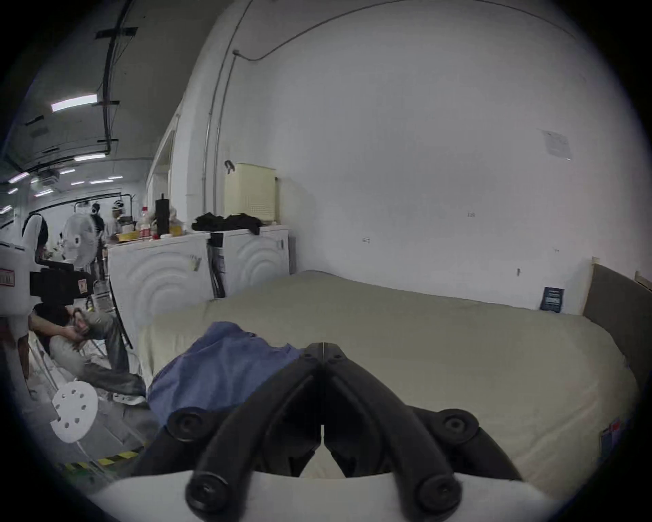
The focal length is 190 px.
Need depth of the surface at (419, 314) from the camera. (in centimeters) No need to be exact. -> Roughly 75 cm.
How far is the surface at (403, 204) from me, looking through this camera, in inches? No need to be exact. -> Roughly 42 in.
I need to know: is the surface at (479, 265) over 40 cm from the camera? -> Yes.
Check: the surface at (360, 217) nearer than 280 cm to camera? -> Yes.
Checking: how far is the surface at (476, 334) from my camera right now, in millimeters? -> Roughly 544 mm.
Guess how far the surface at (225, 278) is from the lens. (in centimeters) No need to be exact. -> Roughly 105 cm.
